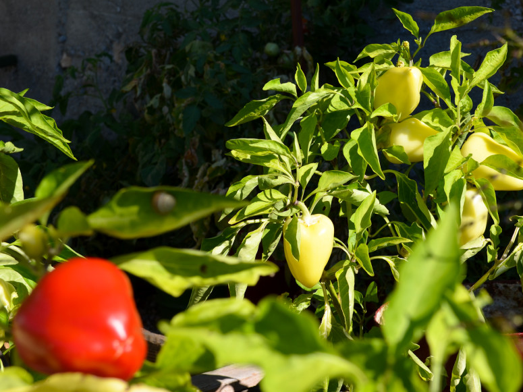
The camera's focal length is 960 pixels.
Judging from the image, how far is the red metal pole at column 295, row 3 from the green leaf at column 191, row 268? No need to be exact. Tell me briefly.
Answer:
Roughly 5 ft in a straight line.
